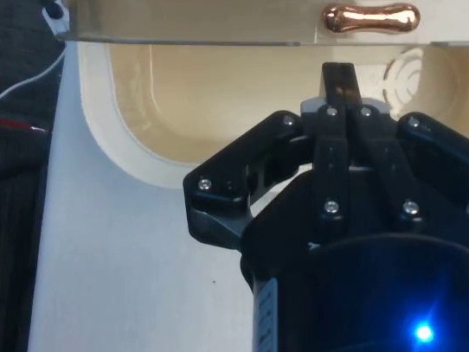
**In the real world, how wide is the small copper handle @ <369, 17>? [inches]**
About 0.5in across.

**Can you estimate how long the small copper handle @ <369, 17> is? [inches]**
Roughly 1.9in.

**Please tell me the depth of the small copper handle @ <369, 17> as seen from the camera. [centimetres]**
Roughly 25.3cm from the viewpoint.

